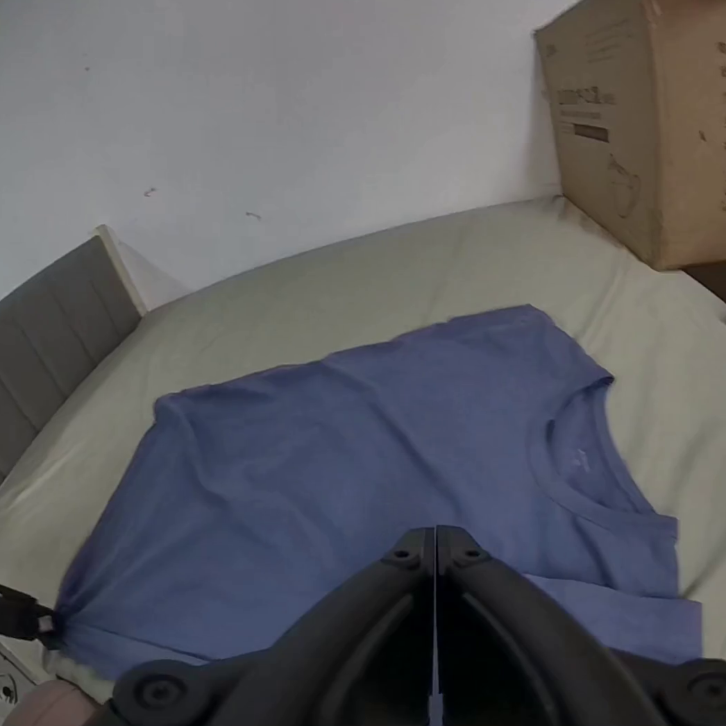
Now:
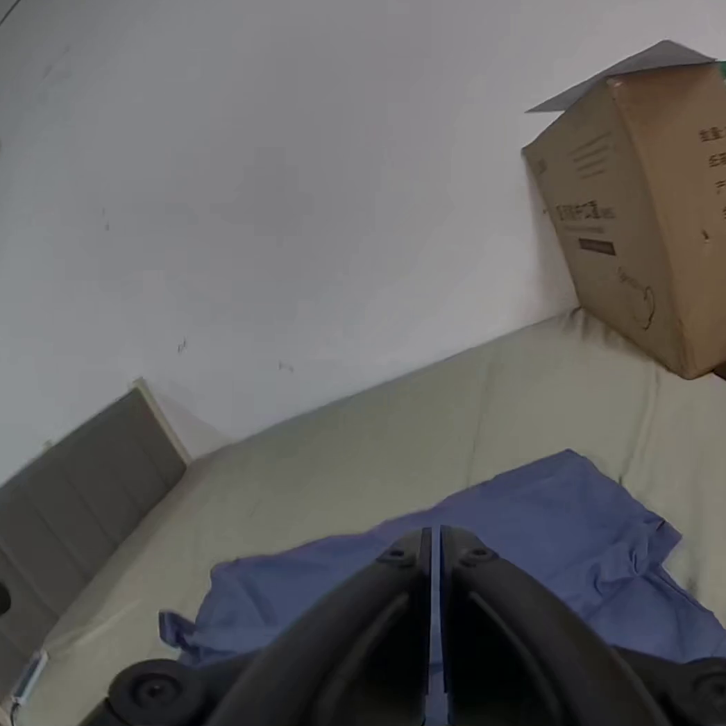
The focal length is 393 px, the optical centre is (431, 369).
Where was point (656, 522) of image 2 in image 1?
[607, 380]
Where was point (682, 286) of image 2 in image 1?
[669, 179]
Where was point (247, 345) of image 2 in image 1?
[215, 191]
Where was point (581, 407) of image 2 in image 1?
[549, 274]
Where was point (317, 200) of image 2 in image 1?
[310, 49]
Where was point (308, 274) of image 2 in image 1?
[288, 122]
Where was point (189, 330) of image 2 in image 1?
[157, 174]
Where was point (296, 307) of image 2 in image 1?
[271, 155]
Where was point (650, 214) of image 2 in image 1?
[651, 103]
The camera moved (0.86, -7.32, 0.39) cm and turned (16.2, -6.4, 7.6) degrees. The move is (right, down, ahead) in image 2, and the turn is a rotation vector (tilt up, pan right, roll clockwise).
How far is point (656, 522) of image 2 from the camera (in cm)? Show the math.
Same point in image 1: (607, 380)
Lens distortion: too large to triangulate
Depth by eye: about 34.5 cm
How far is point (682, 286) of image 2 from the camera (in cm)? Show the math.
Same point in image 1: (669, 179)
Lens distortion: too large to triangulate
Depth by eye: about 50.6 cm
